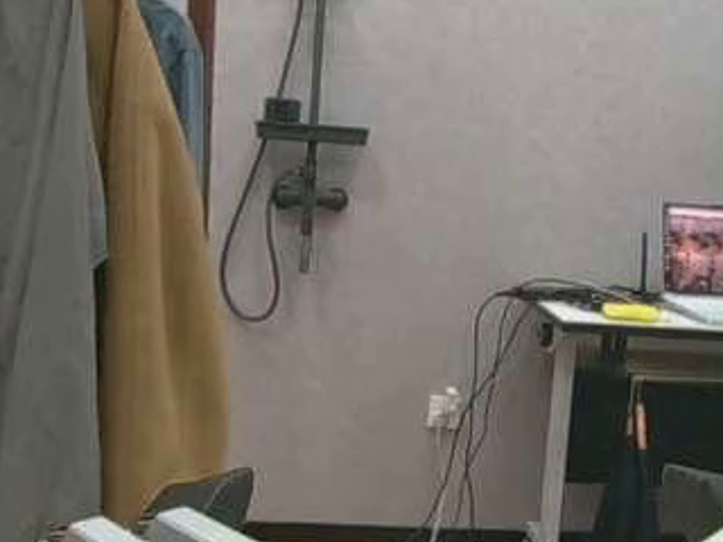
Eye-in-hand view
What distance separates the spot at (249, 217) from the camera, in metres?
Roughly 2.35 m.

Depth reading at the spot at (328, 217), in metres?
Roughly 2.35 m.

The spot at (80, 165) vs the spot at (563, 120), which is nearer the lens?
The spot at (80, 165).

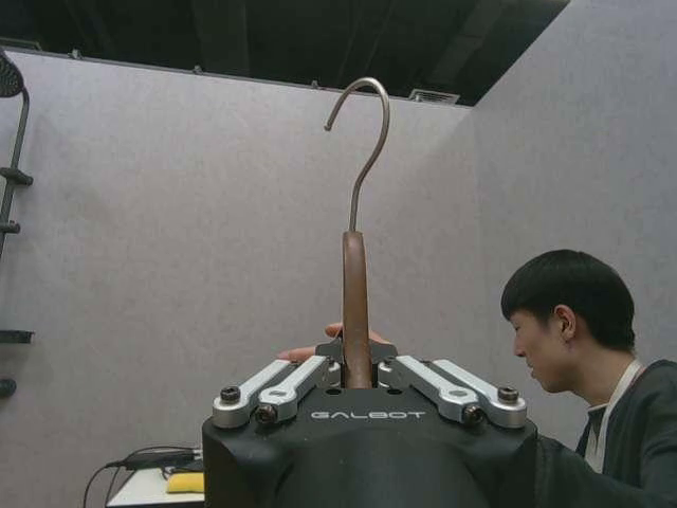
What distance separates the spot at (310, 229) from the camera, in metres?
Roughly 1.66 m.

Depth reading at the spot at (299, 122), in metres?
Roughly 1.76 m.

